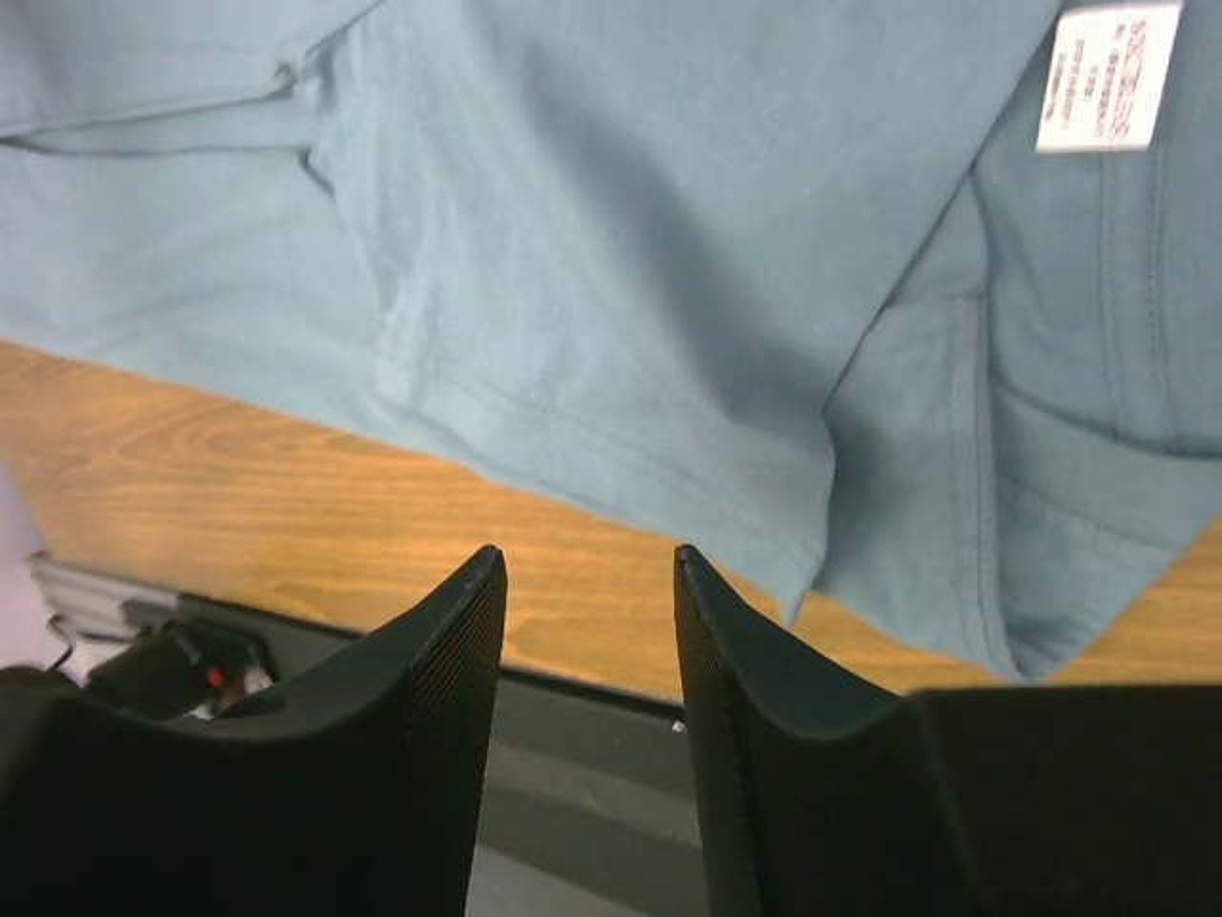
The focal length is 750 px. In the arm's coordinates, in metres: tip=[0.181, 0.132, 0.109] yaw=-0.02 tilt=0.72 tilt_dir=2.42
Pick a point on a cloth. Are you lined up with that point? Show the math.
Cloth: pixel (732, 285)
Where the gripper would land if it went straight down: (771, 416)
Error right in the picture ≈ -0.015 m
Error up in the picture ≈ 0.036 m
Picture right, in the arm's axes = (cos(yaw), sin(yaw)) = (cos(-0.02), sin(-0.02)) = (1.000, -0.020)
Picture up, in the arm's axes = (-sin(yaw), cos(yaw)) = (0.020, 1.000)
Move = error right × picture right + error up × picture up = -0.015 × (1.000, -0.020) + 0.036 × (0.020, 1.000) = (-0.014, 0.036) m
Target = tip + move = (0.181, 0.132) + (-0.014, 0.036) = (0.167, 0.168) m
Length of the move = √((-0.014)² + 0.036²) = 0.039 m
Lined up (within 0.02 m)? 0.039 ≥ 0.02, so no
